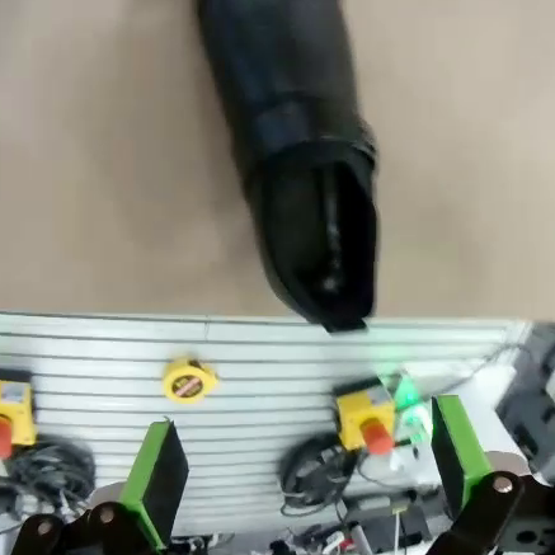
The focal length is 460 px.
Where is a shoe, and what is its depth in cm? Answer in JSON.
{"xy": [299, 156], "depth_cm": 21.0}
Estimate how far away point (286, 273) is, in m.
0.255
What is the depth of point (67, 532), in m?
0.092
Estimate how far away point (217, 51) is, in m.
0.224
